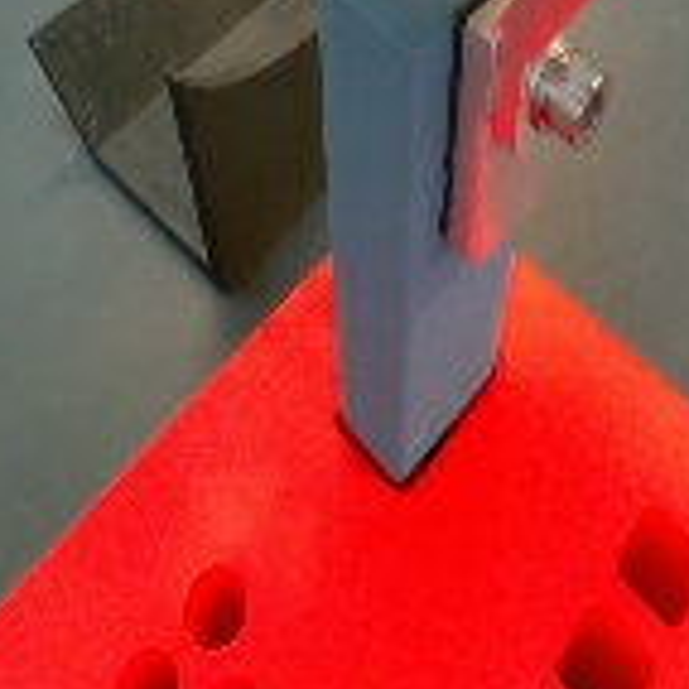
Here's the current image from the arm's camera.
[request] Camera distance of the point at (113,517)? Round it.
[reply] Looks like 19 centimetres.
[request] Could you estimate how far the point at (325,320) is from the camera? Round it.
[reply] 21 centimetres, roughly.
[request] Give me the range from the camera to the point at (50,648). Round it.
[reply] Maybe 18 centimetres.
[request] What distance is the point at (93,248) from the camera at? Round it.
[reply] Estimated at 29 centimetres.
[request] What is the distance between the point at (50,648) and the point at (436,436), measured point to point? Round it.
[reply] I'd say 10 centimetres.
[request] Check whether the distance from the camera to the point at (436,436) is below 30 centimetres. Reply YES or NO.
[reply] YES
